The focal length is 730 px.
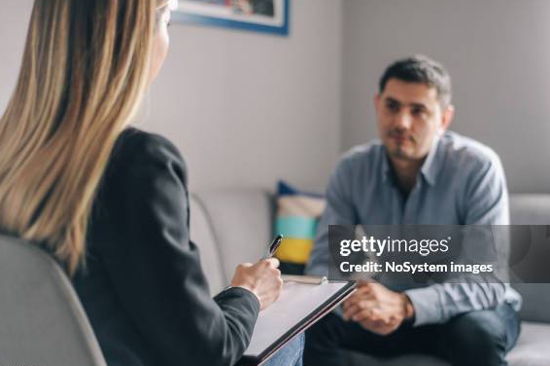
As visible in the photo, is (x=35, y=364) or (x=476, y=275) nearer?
(x=35, y=364)

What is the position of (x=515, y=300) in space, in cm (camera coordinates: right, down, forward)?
(72, 35, 217)

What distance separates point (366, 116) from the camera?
10.4 ft

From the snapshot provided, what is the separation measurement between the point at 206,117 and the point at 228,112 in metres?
0.12

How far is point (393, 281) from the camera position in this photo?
2213 mm

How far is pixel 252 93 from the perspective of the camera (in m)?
2.85

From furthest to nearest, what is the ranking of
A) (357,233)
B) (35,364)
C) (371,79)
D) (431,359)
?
1. (371,79)
2. (357,233)
3. (431,359)
4. (35,364)

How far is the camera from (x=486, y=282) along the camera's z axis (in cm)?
207

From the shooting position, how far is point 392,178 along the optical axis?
2.31 metres

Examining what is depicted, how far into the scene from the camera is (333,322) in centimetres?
209

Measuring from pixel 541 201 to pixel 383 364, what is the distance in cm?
80

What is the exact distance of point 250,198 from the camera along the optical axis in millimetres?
2617

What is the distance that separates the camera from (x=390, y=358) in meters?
2.03

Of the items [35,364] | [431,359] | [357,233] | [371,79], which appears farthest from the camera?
[371,79]

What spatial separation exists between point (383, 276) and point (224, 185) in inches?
30.6

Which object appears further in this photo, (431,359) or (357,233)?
(357,233)

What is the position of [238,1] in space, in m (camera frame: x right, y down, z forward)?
(-0.14, -0.69, 2.76)

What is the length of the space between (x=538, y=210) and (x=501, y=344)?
2.14 ft

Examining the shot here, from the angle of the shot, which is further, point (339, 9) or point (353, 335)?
point (339, 9)

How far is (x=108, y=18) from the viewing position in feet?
3.25

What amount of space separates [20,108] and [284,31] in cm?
204

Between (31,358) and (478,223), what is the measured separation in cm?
150

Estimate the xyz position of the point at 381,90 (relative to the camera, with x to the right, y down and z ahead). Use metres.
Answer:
(0.35, -0.30, 2.37)
